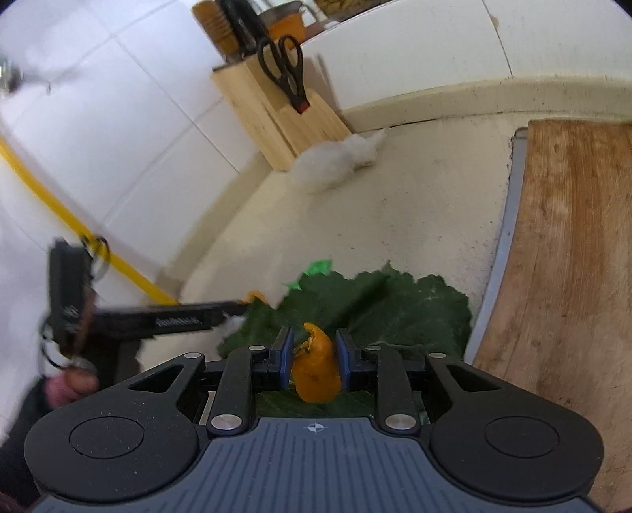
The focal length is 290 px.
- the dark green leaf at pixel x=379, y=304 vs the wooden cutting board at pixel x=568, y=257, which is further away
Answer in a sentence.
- The dark green leaf sits farther back.
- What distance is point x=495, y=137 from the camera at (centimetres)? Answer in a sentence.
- I'd say 25.5 cm.
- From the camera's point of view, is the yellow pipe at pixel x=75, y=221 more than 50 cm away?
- No
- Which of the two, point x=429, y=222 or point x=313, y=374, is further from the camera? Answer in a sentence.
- I think point x=429, y=222.
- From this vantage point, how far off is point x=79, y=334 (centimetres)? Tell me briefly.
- About 17.1 cm from the camera.
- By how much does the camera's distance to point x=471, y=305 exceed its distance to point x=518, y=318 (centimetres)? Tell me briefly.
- Looks like 4.6 cm.
